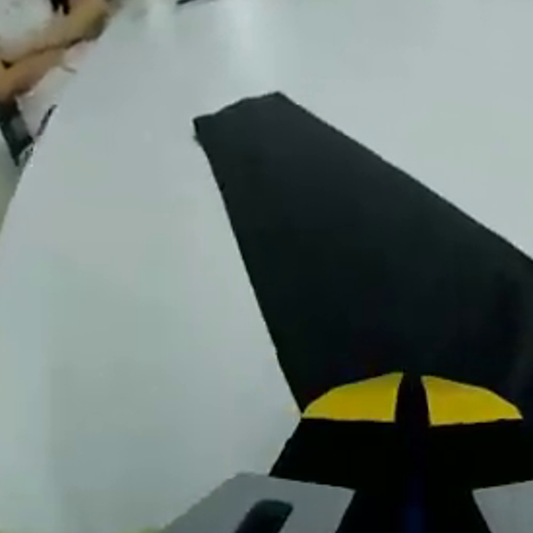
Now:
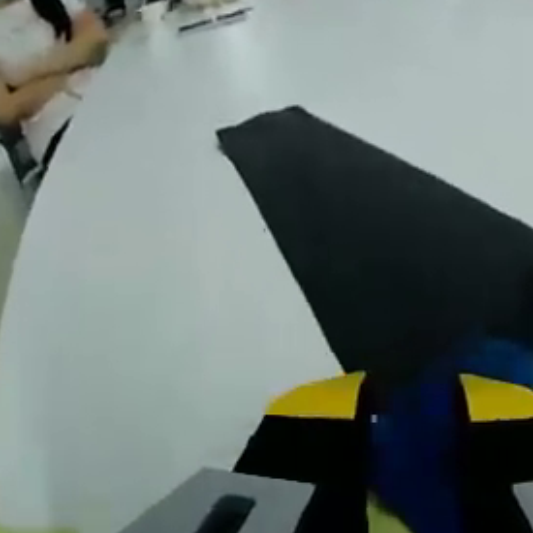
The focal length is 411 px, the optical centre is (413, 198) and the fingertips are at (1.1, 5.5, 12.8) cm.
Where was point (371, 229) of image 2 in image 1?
[337, 234]
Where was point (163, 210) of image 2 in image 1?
[136, 203]
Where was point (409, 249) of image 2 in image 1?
[375, 260]
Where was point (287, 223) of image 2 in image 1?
[255, 222]
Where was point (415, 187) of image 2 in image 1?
[390, 188]
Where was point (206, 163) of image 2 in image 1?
[184, 152]
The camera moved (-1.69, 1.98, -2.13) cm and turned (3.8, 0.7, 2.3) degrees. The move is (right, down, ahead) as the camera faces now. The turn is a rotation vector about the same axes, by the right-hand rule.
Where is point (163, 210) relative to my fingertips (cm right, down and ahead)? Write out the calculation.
Same point in image 1: (136, 203)
Lens distortion: too large to triangulate
Depth ~ 25.6 cm
Right of the camera ~ -17.9 cm
Down from the camera ~ 0.9 cm
Offset = (right, down, depth) - fingertips = (-17.9, 0.9, 25.6) - (1.1, 5.5, 12.8) = (-19.0, -4.6, 12.8) cm
Between the fingers? no
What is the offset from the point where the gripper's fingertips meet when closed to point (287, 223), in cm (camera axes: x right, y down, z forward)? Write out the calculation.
Same point in image 1: (255, 222)
Lens distortion: too large to triangulate
Depth ~ 24.2 cm
Right of the camera ~ -7.7 cm
Down from the camera ~ 1.6 cm
Offset = (right, down, depth) - fingertips = (-7.7, 1.6, 24.2) - (1.1, 5.5, 12.8) = (-8.8, -3.9, 11.4) cm
Between the fingers? no
